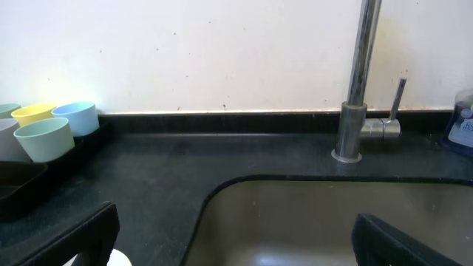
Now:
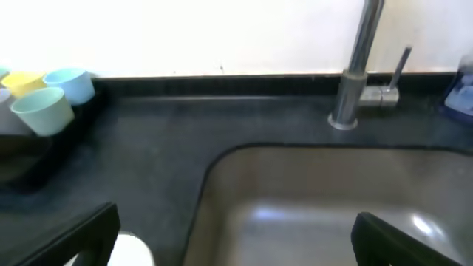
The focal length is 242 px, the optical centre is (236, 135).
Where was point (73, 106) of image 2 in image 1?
[75, 137]
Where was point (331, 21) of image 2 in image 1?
[327, 63]
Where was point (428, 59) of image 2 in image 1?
[424, 98]
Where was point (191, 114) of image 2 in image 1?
[192, 149]
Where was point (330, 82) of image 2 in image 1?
[330, 118]
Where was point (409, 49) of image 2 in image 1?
[403, 80]
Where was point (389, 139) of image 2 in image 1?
[396, 172]
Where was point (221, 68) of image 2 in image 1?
[223, 105]
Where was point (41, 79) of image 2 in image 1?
[49, 111]
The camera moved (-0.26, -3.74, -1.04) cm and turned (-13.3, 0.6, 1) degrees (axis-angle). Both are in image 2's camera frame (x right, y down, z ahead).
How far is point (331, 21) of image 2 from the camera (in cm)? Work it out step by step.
In image 1: (327, 63)
Lens distortion: small
Corrected for the turn = (327, 63) rotated by (13.3, -0.6, -1) degrees = (332, -5)
Parallax in y = -5 − 21 = -26 px
Pixels from centre = -5 − 135 = -140 px
Depth = (focal length × move down − pixels from centre × move ahead) / parallax = (242 × (-3.74) − (-140) × (-1.04)) / (-26) = (-905.08 − 145.6) / (-26) = -1050.68 / (-26) = 40.4 cm
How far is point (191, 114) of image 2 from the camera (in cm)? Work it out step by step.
In image 1: (192, 149)
Lens distortion: small
Corrected for the turn = (192, 149) rotated by (13.3, -0.6, -1) degrees = (189, 93)
Parallax in y = 93 − 114 = -21 px
Pixels from centre = 93 − 135 = -42 px
Depth = (focal length × move down − pixels from centre × move ahead) / parallax = (242 × (-3.74) − (-42) × (-1.04)) / (-21) = (-905.08 − 43.68) / (-21) = -948.76 / (-21) = 45.2 cm
